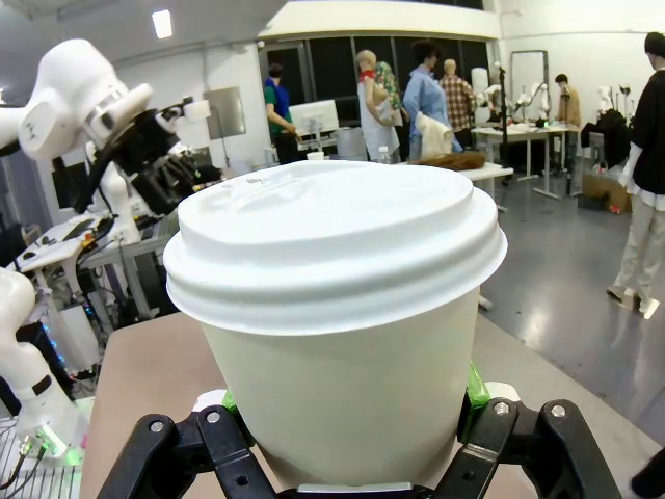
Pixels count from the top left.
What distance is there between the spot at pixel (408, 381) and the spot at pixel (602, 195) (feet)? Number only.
16.1
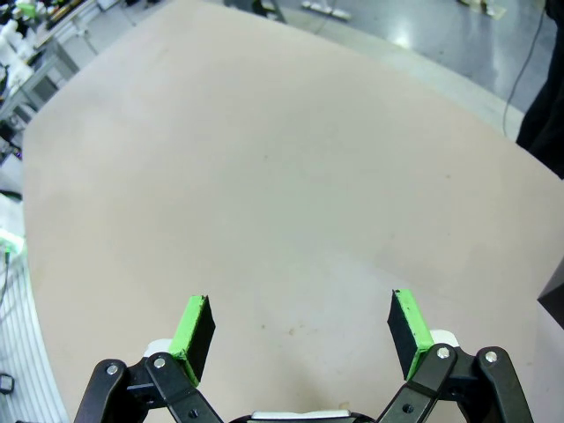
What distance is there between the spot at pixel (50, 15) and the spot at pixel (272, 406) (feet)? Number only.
8.3
